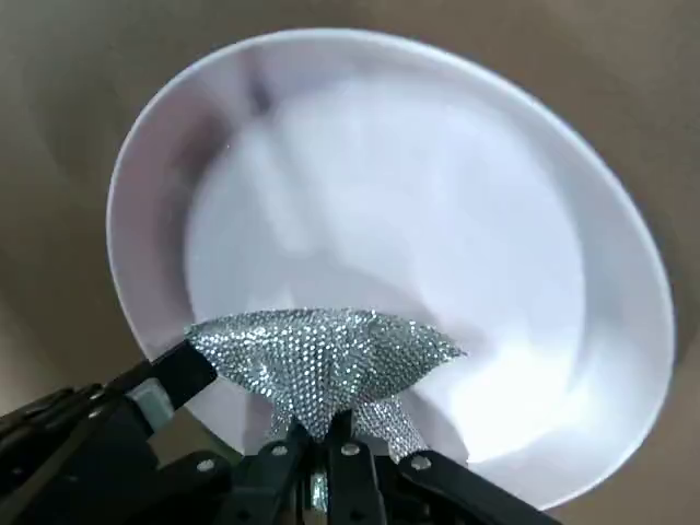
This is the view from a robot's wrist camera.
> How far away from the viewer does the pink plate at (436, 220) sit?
The pink plate at (436, 220) is at a depth of 131 millimeters.
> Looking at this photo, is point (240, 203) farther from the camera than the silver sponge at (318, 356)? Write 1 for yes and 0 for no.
1
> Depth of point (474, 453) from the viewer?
The camera sees point (474, 453) at a depth of 167 millimeters.
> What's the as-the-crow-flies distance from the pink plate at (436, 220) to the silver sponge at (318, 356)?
Going straight from the pink plate at (436, 220) to the silver sponge at (318, 356) covers 54 millimeters.
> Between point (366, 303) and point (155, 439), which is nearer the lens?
Comparing point (155, 439) and point (366, 303), the smaller distance from the camera belongs to point (366, 303).
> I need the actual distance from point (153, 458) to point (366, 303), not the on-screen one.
The distance of point (153, 458) from point (366, 303) is about 96 millimeters.
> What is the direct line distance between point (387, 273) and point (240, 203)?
Going straight from point (387, 273) to point (240, 203) covers 60 millimeters.
